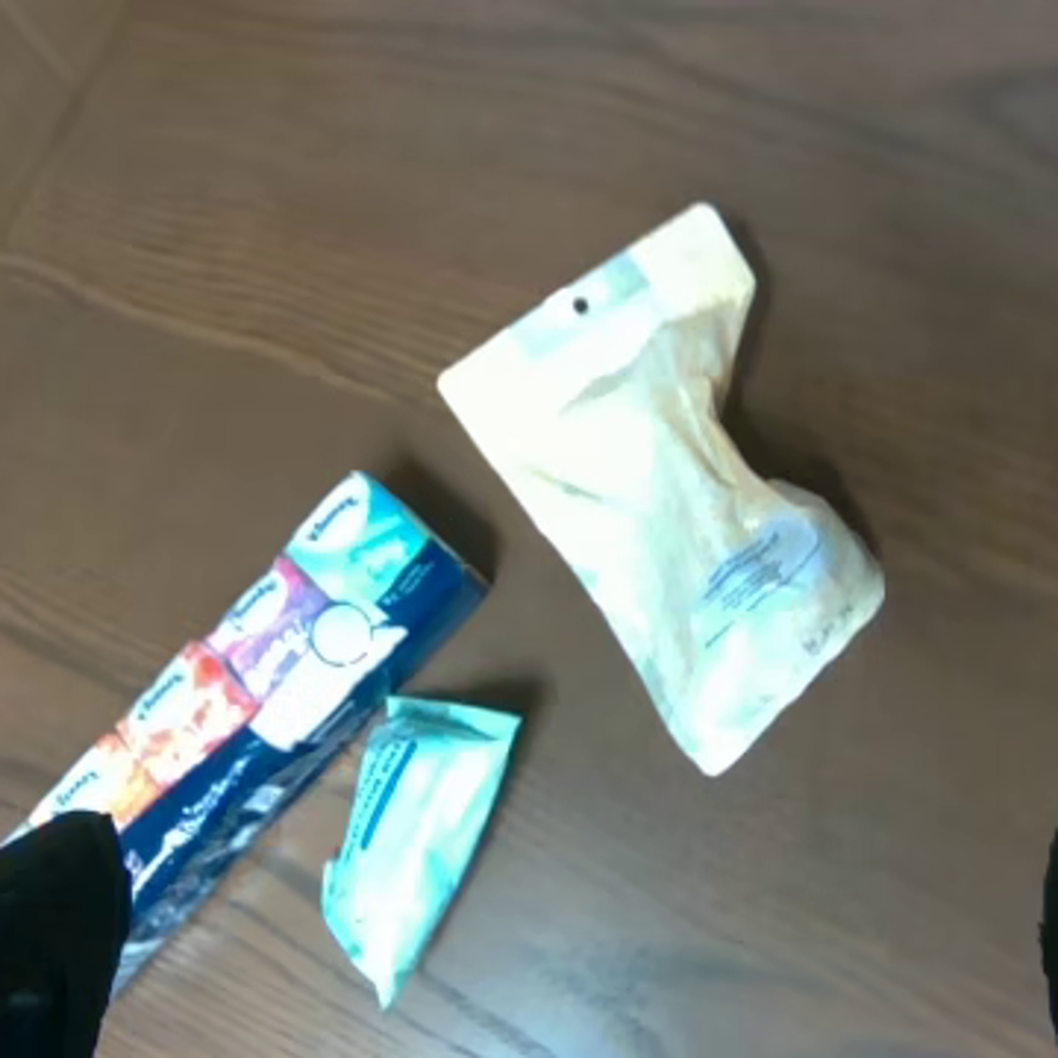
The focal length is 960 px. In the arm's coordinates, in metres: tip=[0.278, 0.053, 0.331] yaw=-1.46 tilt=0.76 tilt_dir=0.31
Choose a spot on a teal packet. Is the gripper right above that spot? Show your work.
Teal packet: at (439, 745)
Where the gripper would land: (651, 826)
Gap right in the image: about -0.085 m
Gap up in the image: about 0.033 m
Image right, in the arm's axes = (cos(yaw), sin(yaw)) = (cos(-1.46), sin(-1.46)) = (0.111, -0.994)
Image up, in the arm's axes = (-sin(yaw), cos(yaw)) = (0.994, 0.111)
Move = gap right * image right + gap up * image up = -0.085 * (0.111, -0.994) + 0.033 * (0.994, 0.111) = (0.023, 0.088) m
Target = tip + move = (0.278, 0.053) + (0.023, 0.088) = (0.301, 0.141) m
Distance to move = sqrt(0.023^2 + 0.088^2) = 0.091 m
Lined up (within 0.02 m)? 0.091 >= 0.02, so no
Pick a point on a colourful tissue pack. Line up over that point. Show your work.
Colourful tissue pack: at (277, 686)
Where the gripper would land: (651, 826)
Gap right in the image: about -0.155 m
Gap up in the image: about 0.056 m
Image right, in the arm's axes = (cos(yaw), sin(yaw)) = (cos(-1.46), sin(-1.46)) = (0.111, -0.994)
Image up, in the arm's axes = (-sin(yaw), cos(yaw)) = (0.994, 0.111)
Move = gap right * image right + gap up * image up = -0.155 * (0.111, -0.994) + 0.056 * (0.994, 0.111) = (0.038, 0.160) m
Target = tip + move = (0.278, 0.053) + (0.038, 0.160) = (0.316, 0.213) m
Distance to move = sqrt(0.038^2 + 0.160^2) = 0.164 m
Lined up to begin with (within 0.02 m)? 0.164 >= 0.02, so no
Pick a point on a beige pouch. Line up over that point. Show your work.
Beige pouch: at (727, 571)
Where the gripper would land: (651, 826)
Gap right in the image: about 0.037 m
Gap up in the image: about 0.103 m
Image right, in the arm's axes = (cos(yaw), sin(yaw)) = (cos(-1.46), sin(-1.46)) = (0.111, -0.994)
Image up, in the arm's axes = (-sin(yaw), cos(yaw)) = (0.994, 0.111)
Move = gap right * image right + gap up * image up = 0.037 * (0.111, -0.994) + 0.103 * (0.994, 0.111) = (0.106, -0.025) m
Target = tip + move = (0.278, 0.053) + (0.106, -0.025) = (0.384, 0.028) m
Distance to move = sqrt(0.106^2 + (-0.025)^2) = 0.109 m
Lined up to begin with (within 0.02 m)? 0.109 >= 0.02, so no
